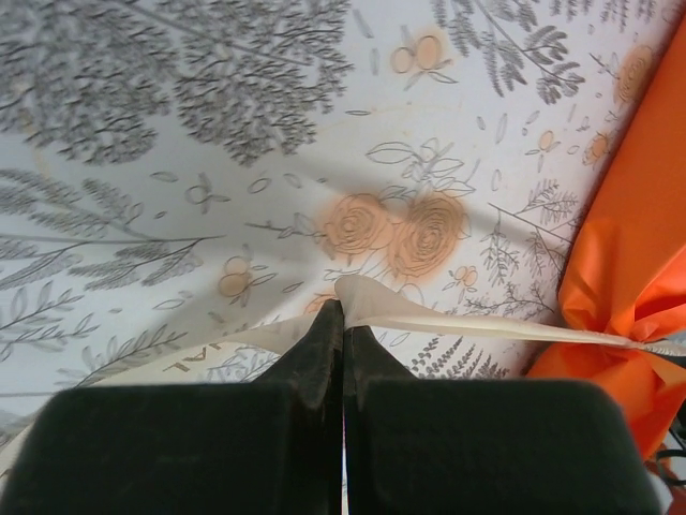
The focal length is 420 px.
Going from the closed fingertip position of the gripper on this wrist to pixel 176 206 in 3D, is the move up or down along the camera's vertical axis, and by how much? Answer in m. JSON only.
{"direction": "up", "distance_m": 0.035}

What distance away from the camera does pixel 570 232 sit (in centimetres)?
25.5

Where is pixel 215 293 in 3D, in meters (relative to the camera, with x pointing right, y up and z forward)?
(-0.044, -0.013, 0.150)

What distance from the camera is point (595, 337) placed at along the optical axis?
0.256 metres

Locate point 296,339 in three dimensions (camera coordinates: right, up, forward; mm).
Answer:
(-18, -34, 175)

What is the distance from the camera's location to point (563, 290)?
272mm

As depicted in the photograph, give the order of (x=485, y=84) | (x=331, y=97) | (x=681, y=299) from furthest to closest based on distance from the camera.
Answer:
1. (x=681, y=299)
2. (x=485, y=84)
3. (x=331, y=97)

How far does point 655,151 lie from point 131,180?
24.4 centimetres

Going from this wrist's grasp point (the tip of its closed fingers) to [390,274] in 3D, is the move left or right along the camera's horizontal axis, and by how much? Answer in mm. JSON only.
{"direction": "right", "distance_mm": 22}

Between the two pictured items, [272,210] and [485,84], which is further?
[485,84]

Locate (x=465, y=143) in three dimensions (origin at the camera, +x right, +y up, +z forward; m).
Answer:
(0.053, 0.048, 0.176)

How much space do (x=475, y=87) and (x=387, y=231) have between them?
0.218 feet

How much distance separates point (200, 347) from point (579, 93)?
0.204m

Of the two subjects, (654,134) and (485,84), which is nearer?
(485,84)

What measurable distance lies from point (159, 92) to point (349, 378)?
9.0cm

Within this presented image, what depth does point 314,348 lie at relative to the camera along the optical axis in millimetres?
99

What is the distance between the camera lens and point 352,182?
6.17 inches

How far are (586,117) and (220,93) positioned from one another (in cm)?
18.5

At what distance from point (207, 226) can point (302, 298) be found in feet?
0.171

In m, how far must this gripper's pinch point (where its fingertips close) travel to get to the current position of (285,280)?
0.027

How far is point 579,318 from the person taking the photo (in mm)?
268

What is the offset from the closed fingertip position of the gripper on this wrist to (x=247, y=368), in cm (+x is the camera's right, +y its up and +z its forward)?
(-3.9, -2.7, 2.3)

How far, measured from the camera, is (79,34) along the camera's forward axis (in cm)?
9.8

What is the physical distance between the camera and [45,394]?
5.31 inches

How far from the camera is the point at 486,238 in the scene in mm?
214

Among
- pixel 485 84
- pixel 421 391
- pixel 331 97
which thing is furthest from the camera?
pixel 485 84

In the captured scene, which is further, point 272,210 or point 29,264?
point 272,210
